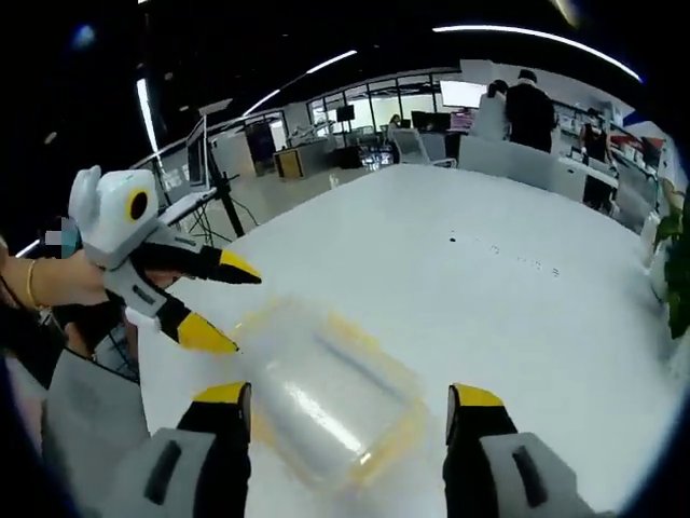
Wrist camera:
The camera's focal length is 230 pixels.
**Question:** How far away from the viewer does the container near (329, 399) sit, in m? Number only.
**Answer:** 0.21

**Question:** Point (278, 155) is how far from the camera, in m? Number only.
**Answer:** 4.43

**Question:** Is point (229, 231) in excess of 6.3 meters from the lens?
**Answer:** No

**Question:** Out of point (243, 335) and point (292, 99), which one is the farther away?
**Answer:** point (292, 99)

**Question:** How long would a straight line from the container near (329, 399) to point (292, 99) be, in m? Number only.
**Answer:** 7.00

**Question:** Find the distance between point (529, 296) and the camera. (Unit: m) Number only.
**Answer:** 0.25

